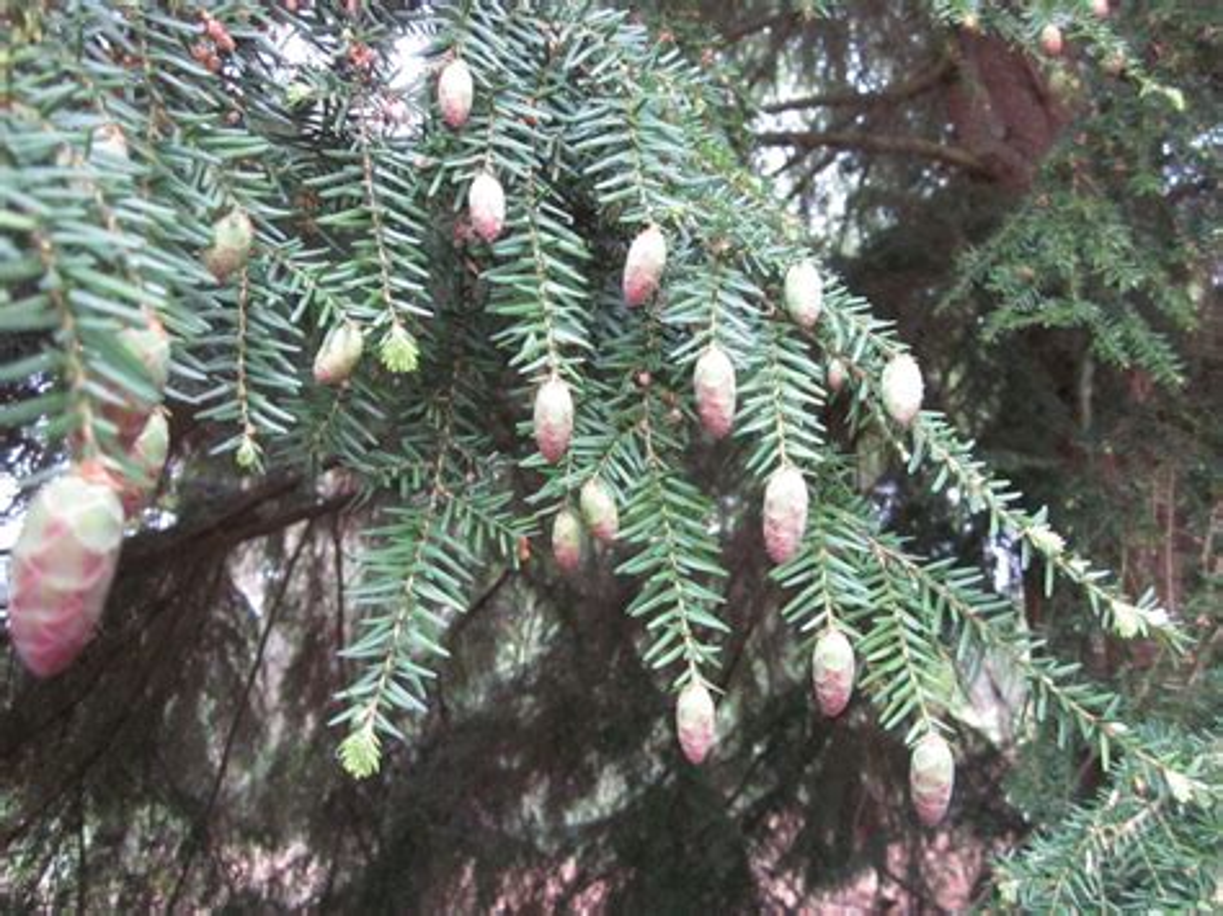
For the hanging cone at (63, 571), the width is 0.4 inches.
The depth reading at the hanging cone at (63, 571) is 7.9 inches.
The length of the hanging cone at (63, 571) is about 0.9 inches.
